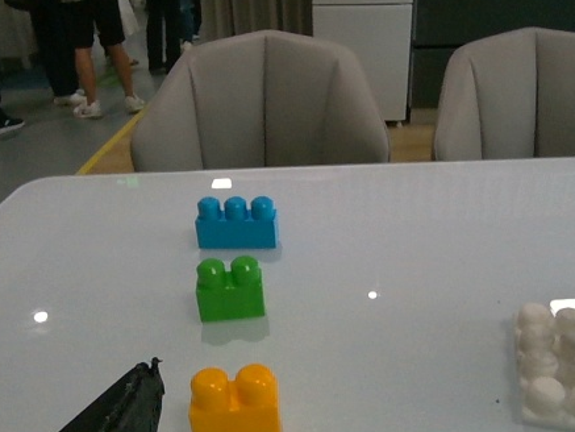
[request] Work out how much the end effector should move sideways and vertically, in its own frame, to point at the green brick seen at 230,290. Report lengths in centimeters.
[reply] 8.6 left, 22.0 down
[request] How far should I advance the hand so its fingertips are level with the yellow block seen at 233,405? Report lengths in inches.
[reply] 7.3
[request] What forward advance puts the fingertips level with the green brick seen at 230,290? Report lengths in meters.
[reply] 0.336
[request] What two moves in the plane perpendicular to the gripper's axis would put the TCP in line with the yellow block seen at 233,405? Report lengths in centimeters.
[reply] 6.4 left, 21.4 down
